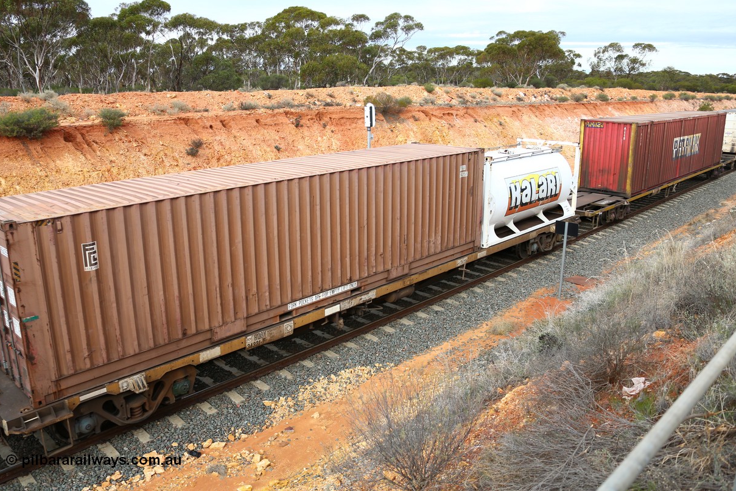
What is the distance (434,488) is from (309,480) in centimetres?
186

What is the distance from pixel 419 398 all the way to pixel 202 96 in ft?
80.5

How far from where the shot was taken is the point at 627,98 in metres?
53.9

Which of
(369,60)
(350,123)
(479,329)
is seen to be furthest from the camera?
(369,60)

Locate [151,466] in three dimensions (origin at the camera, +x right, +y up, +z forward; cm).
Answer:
(-262, -267, 678)

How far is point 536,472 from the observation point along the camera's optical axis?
15.1 ft

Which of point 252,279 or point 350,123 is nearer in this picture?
point 252,279

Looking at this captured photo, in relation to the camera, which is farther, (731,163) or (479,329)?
(731,163)

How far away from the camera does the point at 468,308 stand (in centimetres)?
1152

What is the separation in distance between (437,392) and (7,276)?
17.0 ft

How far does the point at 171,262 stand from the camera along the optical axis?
726 centimetres

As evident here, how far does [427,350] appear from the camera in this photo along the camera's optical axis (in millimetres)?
9784

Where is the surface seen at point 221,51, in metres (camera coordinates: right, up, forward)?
(-13.36, 17.73, 51.01)

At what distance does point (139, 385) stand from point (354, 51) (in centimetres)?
4618

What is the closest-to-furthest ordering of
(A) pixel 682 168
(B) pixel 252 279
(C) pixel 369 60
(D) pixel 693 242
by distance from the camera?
1. (B) pixel 252 279
2. (D) pixel 693 242
3. (A) pixel 682 168
4. (C) pixel 369 60

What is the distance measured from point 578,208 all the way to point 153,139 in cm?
1619

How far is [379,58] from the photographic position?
52.7 metres

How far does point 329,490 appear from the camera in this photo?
5.59 m

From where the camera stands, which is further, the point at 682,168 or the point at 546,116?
the point at 546,116

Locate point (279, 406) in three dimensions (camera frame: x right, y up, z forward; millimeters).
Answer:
(-1277, -2303, 8066)

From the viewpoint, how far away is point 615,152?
1812 centimetres

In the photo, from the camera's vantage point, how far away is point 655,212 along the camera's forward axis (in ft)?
65.1

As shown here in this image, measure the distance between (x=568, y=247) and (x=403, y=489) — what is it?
39.4ft
